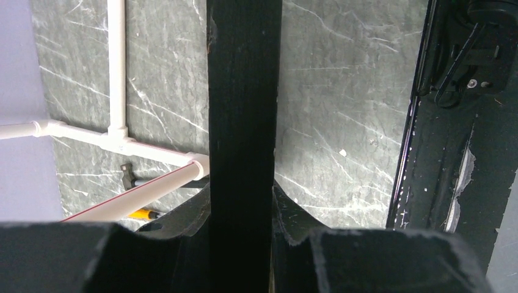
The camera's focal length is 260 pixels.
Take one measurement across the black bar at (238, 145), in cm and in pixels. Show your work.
Real size ≈ 2.1 cm
Opposite edges: (209, 145), (274, 145)
Apparent size = 274 − 209 = 65 px
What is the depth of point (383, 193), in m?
0.369
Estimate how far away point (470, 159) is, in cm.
32.0
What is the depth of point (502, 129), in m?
0.303
